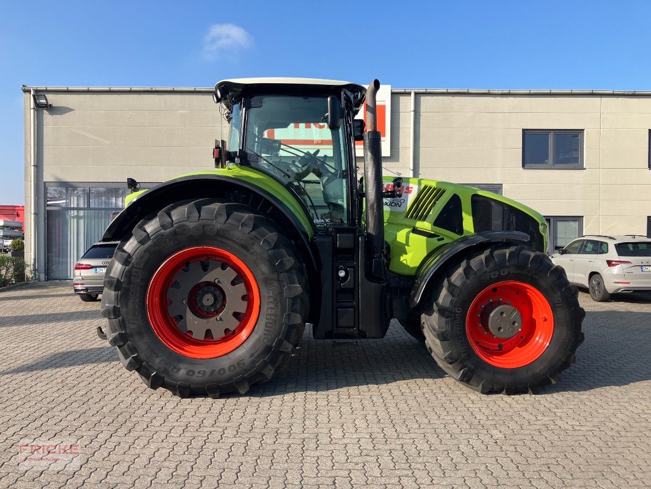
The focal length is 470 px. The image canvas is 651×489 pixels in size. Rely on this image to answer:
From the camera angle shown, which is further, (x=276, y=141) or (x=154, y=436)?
(x=276, y=141)

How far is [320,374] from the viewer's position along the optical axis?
4.56 metres

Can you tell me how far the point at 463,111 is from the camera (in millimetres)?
13711

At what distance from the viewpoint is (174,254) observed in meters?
3.82

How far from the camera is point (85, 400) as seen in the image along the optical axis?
3.84 m

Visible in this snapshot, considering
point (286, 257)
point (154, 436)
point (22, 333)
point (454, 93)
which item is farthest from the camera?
point (454, 93)

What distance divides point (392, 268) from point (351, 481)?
7.05ft

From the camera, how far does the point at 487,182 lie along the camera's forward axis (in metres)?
13.9

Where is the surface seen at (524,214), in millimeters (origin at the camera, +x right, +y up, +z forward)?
(2080, 316, 4906)

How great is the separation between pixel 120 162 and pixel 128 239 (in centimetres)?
1096

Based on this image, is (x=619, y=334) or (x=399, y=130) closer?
(x=619, y=334)

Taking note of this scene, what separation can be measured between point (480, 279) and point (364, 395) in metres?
1.39

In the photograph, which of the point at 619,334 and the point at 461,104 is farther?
the point at 461,104

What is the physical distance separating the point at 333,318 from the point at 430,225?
4.54 ft

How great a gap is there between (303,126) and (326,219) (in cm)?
89

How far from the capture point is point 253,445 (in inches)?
120

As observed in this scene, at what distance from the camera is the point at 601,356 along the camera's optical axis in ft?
17.6

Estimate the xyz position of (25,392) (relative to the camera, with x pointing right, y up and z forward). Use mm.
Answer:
(-2583, -1275, 4035)

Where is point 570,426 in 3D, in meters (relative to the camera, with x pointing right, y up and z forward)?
(1.75, -1.30, 3.35)

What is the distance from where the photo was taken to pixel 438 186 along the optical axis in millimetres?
4777

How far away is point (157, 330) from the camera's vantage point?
12.6 ft

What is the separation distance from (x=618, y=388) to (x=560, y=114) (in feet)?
38.2

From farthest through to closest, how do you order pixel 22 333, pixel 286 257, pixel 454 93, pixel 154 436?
pixel 454 93 → pixel 22 333 → pixel 286 257 → pixel 154 436
